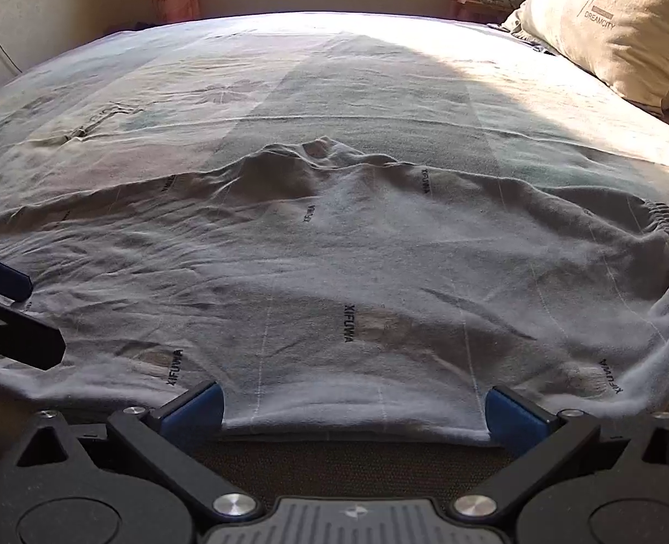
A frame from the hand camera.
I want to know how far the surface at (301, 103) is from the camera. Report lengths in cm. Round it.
Approximately 42 cm.
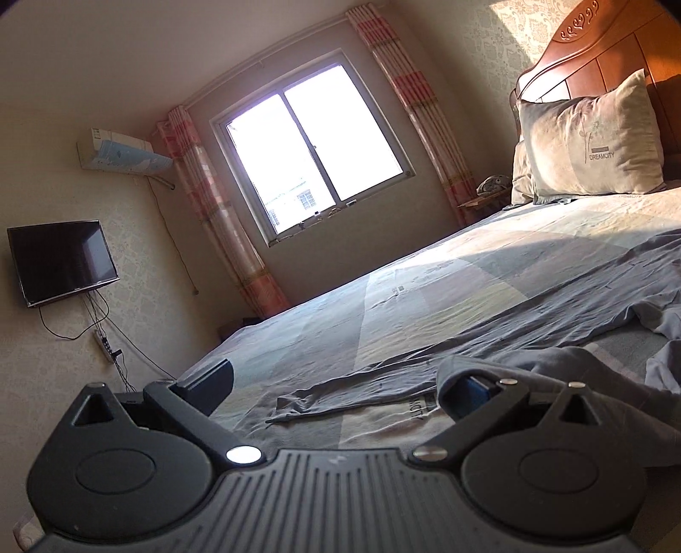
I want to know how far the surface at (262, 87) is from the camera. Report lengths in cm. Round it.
Approximately 243 cm.
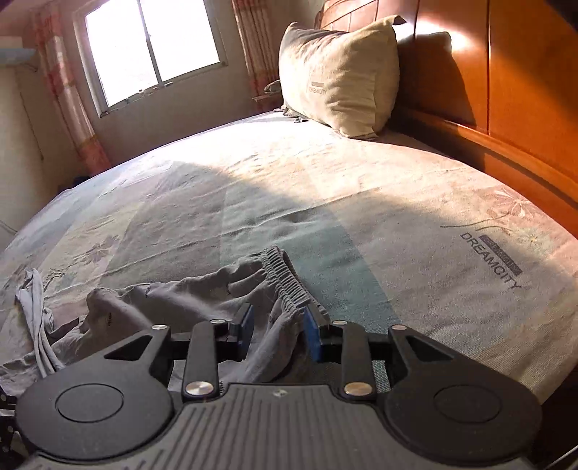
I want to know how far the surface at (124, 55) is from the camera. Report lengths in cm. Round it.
Approximately 184 cm.
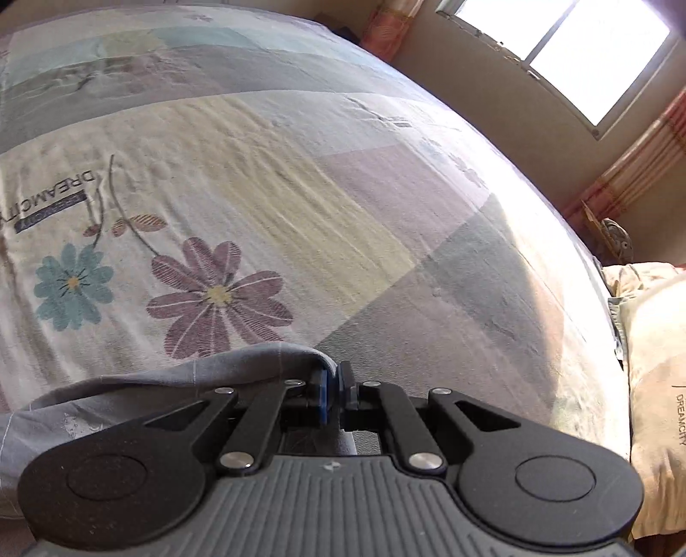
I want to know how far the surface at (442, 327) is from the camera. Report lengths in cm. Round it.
Approximately 28 cm.
